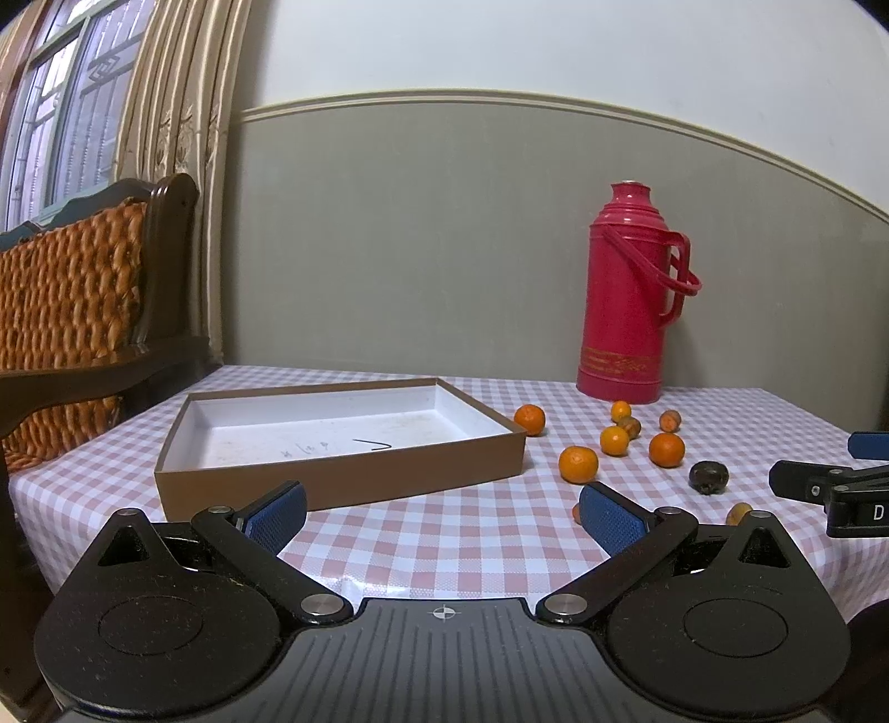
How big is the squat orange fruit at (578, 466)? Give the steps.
Real size ≈ 3.6 cm
Edge pixels: (578, 446), (578, 484)
Apparent size = 484 - 446 = 38 px
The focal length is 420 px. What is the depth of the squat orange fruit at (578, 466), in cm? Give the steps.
Depth = focal length × real size / apparent size = 420 × 3.6 / 38 = 39.8 cm
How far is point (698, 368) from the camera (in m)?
0.764
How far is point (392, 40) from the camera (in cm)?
65.8
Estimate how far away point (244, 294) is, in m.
0.788
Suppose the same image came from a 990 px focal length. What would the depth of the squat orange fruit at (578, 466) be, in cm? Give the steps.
Depth = focal length × real size / apparent size = 990 × 3.6 / 38 = 93.8 cm
